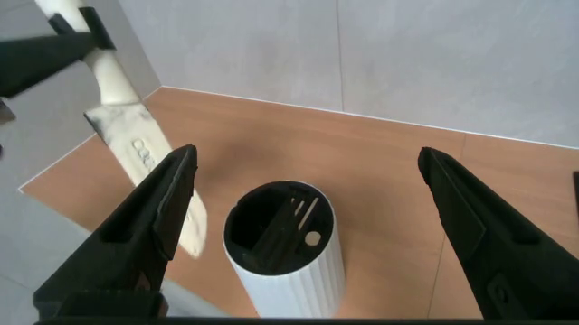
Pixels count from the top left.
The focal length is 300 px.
**the point at 209,124 vs the holder located at 289,257, which is further away
Use a full sentence.**
For the point at 209,124 versus the holder located at 289,257, the deeper object is the point at 209,124.

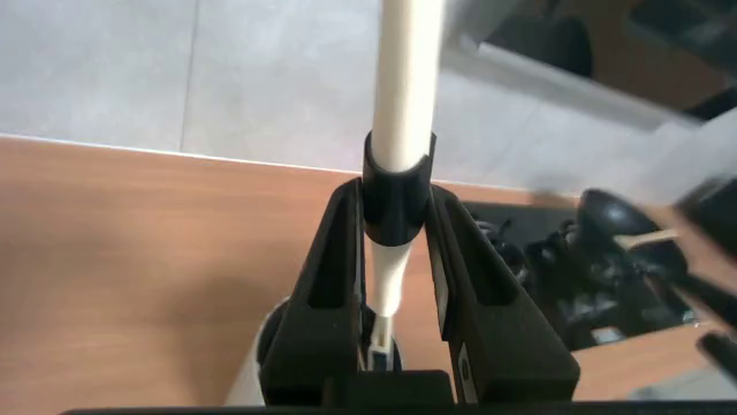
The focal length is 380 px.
**the point at 648,65 vs the point at 597,226, which is further away
Use a full sentence.**
For the point at 648,65 versus the point at 597,226, the deeper object is the point at 597,226.

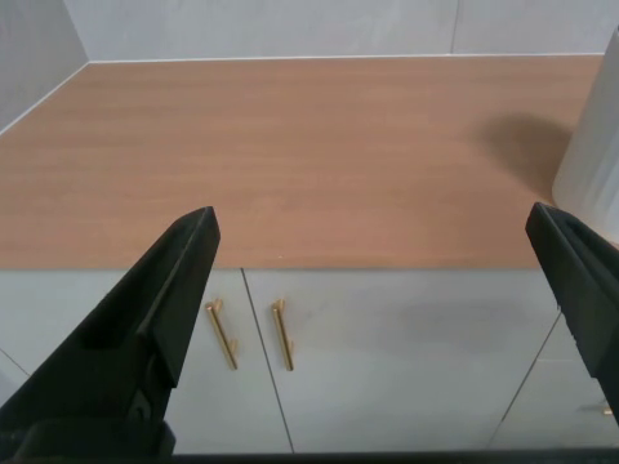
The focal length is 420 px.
**the point at 542,121 vs the point at 248,308, which is further away
Use a full sentence.**
For the point at 542,121 versus the point at 248,308, the deeper object is the point at 542,121.

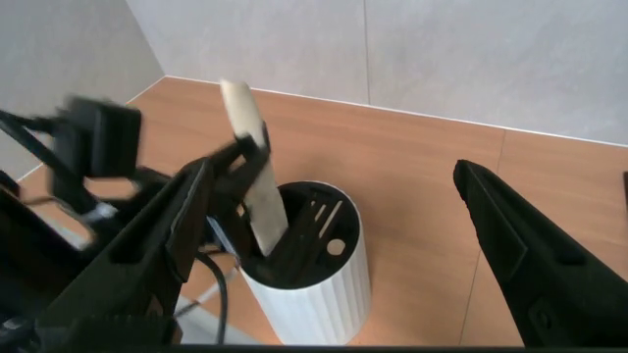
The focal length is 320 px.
**the point at 513,19 vs the cream handle located at 245,124, which is further away
Use a full sentence.**
For the point at 513,19 versus the cream handle located at 245,124, the deeper object is the point at 513,19.

